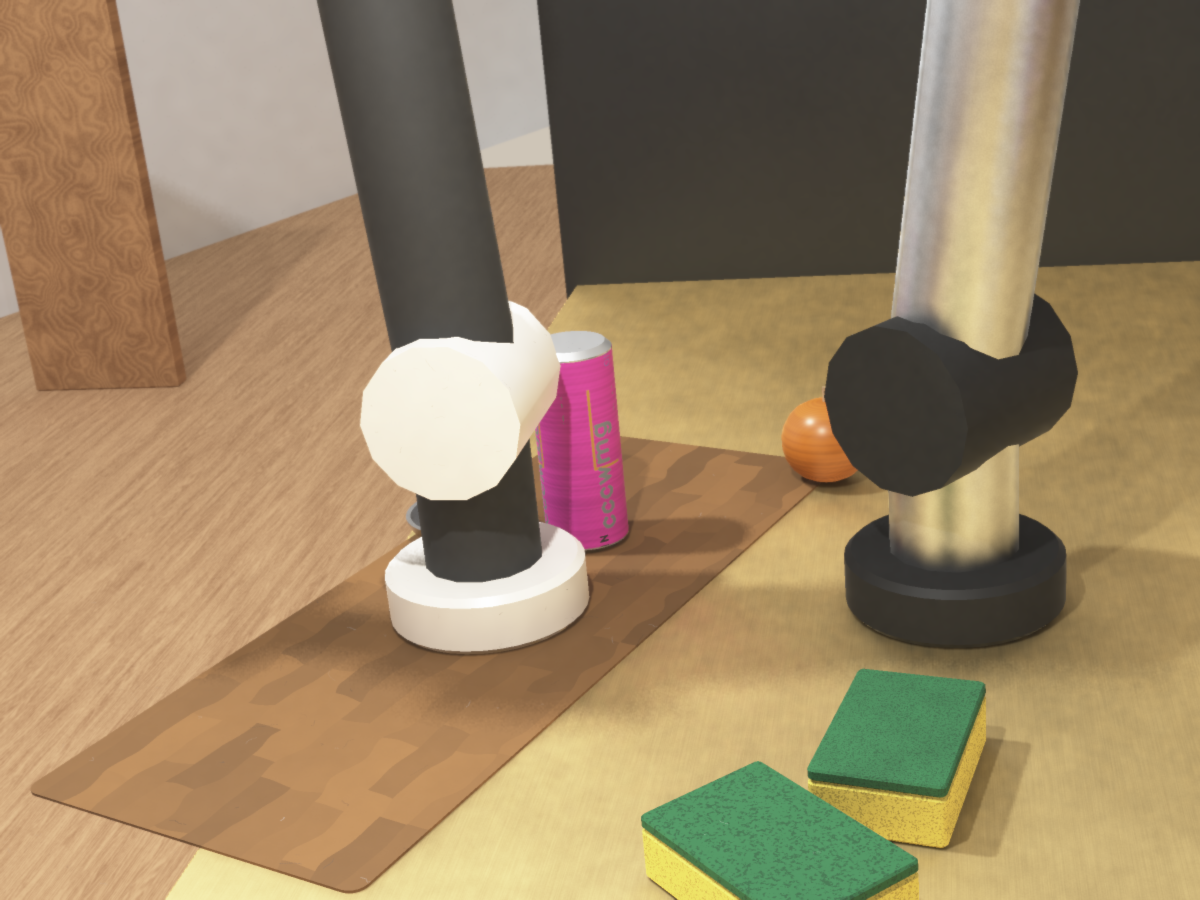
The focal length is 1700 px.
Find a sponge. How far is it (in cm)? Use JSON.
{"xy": [902, 754], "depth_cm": 77.0}
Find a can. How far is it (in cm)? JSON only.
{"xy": [583, 445], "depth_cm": 105.1}
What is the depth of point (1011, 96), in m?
0.819
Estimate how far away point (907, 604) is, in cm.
92.3
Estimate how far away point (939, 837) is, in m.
0.752
